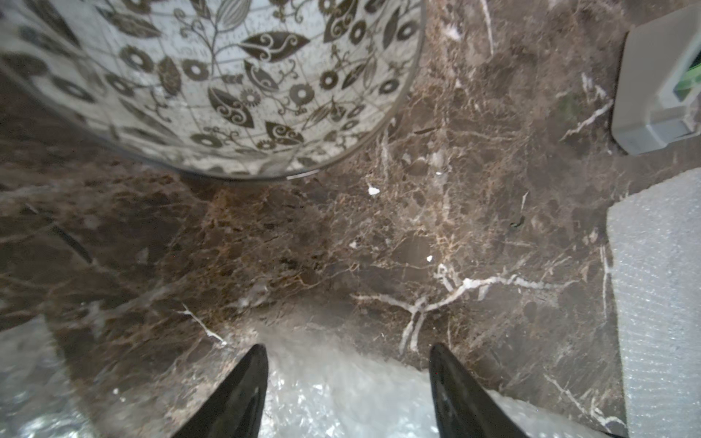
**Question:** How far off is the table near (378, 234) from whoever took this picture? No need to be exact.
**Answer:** ~6 inches

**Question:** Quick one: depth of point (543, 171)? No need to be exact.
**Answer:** ~8 inches

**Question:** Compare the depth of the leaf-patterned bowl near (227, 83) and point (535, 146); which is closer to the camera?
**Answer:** the leaf-patterned bowl near (227, 83)

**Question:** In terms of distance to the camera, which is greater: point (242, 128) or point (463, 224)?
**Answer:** point (463, 224)

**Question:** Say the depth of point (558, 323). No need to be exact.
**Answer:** ~8 inches

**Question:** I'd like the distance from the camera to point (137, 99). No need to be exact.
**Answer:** ~3 inches

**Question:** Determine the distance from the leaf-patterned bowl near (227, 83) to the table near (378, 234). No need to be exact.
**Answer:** ~4 inches

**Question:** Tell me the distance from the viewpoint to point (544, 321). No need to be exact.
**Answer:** ~8 inches

